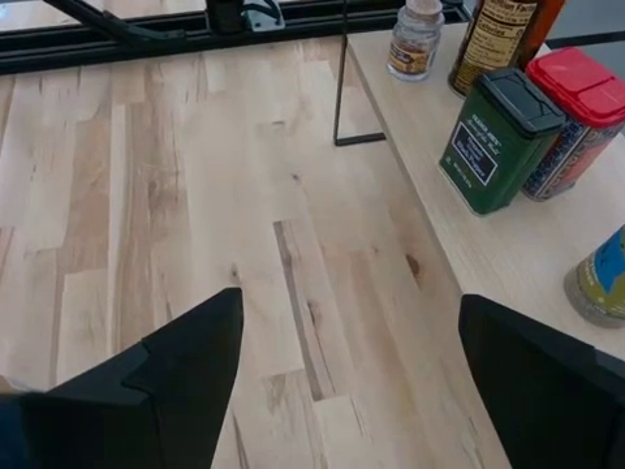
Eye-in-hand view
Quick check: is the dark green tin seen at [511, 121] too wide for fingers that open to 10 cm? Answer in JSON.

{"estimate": false}

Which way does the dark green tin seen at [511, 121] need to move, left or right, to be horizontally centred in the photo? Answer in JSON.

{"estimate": "left"}

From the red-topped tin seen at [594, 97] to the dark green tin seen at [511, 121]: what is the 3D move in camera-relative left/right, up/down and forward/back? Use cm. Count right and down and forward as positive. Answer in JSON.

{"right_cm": -5.6, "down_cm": 1.8, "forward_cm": -0.9}

